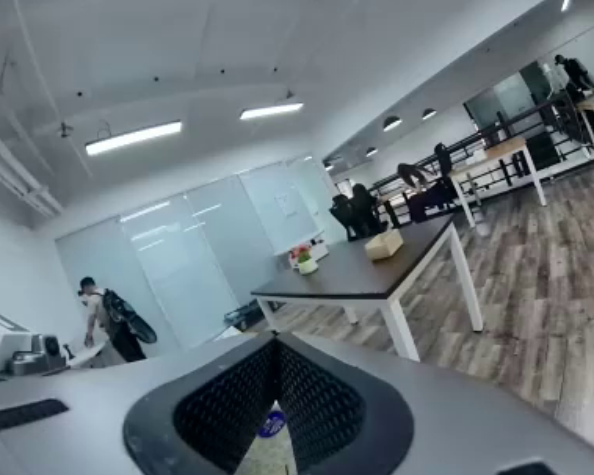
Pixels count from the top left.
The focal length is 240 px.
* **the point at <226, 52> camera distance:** 268 centimetres
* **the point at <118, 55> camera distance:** 180 centimetres
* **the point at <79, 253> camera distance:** 256 centimetres
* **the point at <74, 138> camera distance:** 228 centimetres
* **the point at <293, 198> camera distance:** 464 centimetres
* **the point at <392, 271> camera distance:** 88 centimetres
